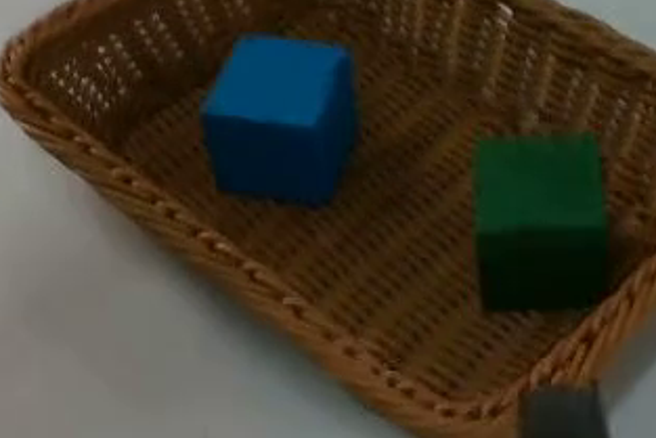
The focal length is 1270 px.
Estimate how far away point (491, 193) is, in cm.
48.3
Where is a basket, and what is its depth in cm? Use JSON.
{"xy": [464, 53], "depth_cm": 59.2}
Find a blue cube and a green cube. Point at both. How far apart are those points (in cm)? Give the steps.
Blue cube: pixel (279, 110), depth ~ 52.0 cm
Green cube: pixel (543, 258), depth ~ 48.3 cm
Offset in the image plane ~ 12.0 cm
Depth offset = 52.0 - 48.3 = 3.7 cm
Distance = sqrt(offset in the image plane**2 + depth offset**2) = sqrt(12.0**2 + 3.7**2) = 12.6 cm
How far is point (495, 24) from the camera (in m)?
0.574
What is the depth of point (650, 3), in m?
0.659
